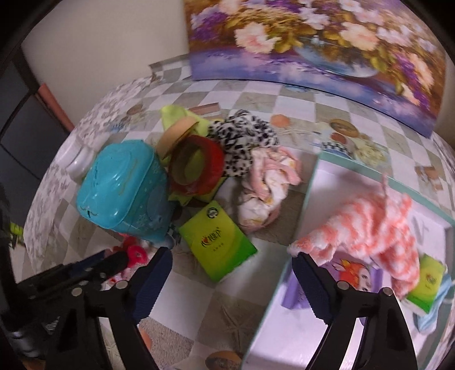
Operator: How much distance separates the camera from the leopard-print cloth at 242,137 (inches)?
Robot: 5.5 inches
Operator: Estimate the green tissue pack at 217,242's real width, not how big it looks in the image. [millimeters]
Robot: 47 millimeters
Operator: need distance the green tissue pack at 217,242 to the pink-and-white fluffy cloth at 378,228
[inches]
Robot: 5.4 inches
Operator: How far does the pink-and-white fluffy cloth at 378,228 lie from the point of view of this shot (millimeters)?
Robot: 99 millimeters
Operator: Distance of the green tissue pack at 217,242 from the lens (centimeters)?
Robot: 14.8 centimeters
